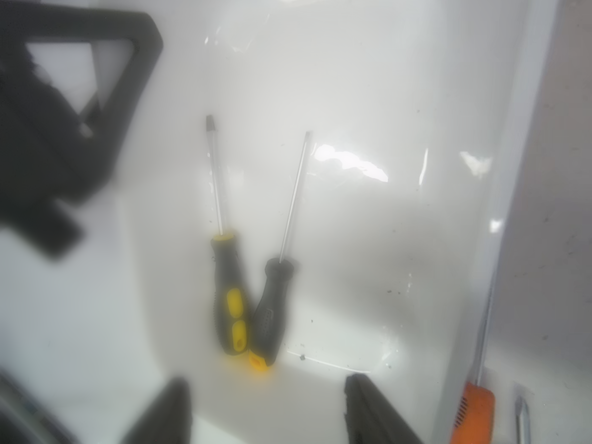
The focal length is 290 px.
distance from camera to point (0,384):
27.2 centimeters.
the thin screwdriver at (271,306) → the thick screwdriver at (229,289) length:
3.1 centimeters.
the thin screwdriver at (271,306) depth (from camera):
18.4 centimeters.
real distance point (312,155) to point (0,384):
40.0 centimeters.
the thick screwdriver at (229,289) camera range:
18.7 centimeters.
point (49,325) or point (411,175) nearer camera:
Point (411,175).
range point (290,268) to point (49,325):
27.6 centimeters.
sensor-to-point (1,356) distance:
27.6 centimeters.
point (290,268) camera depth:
18.2 centimeters.
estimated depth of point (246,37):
16.1 centimeters.
